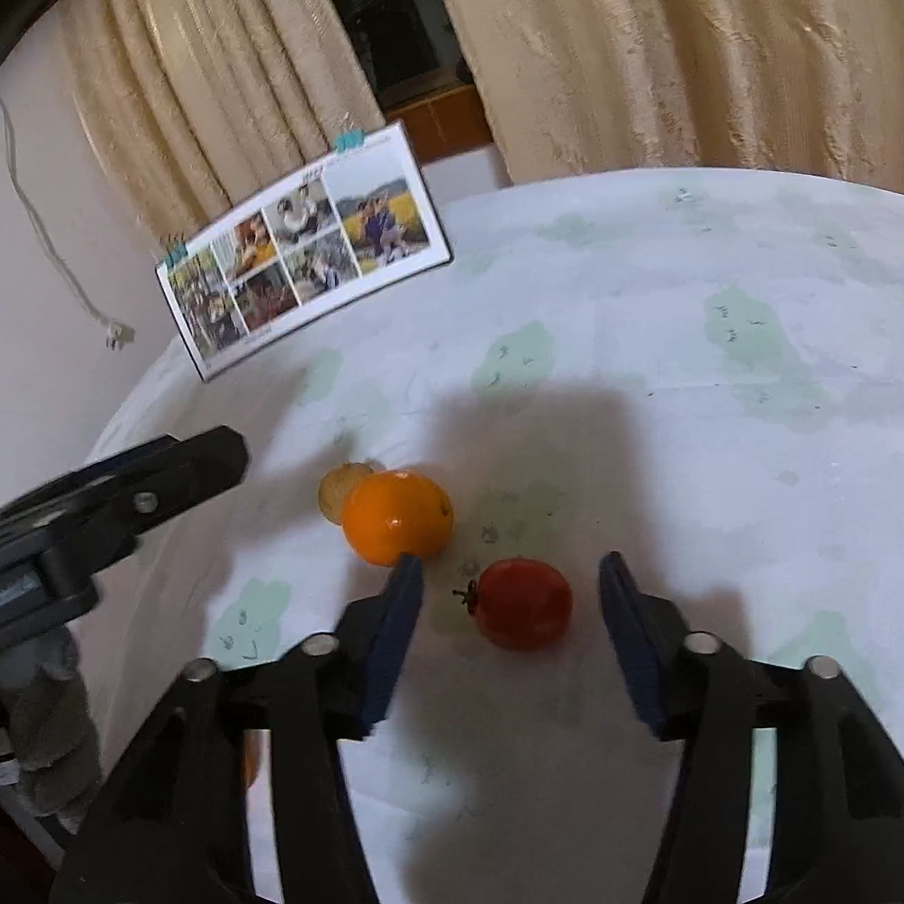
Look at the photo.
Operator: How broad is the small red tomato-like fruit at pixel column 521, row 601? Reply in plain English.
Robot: The width of the small red tomato-like fruit at pixel column 521, row 601 is 29 mm.
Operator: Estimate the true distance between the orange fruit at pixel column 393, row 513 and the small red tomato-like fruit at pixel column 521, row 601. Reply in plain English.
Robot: In the real scene, the orange fruit at pixel column 393, row 513 and the small red tomato-like fruit at pixel column 521, row 601 are separated by 53 mm, point to point.
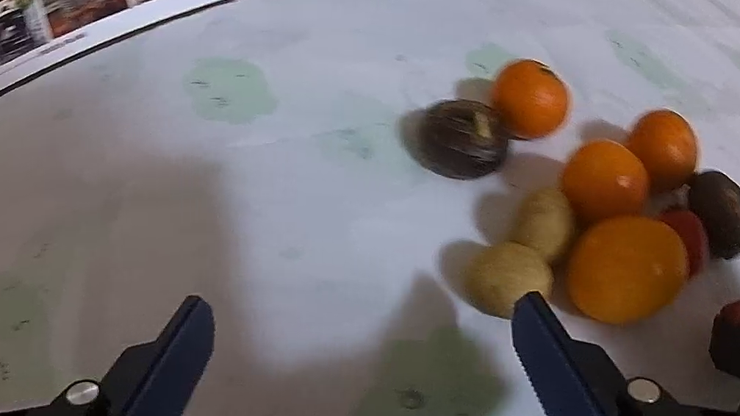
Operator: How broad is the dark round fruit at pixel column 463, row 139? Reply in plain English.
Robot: The width of the dark round fruit at pixel column 463, row 139 is 39 mm.
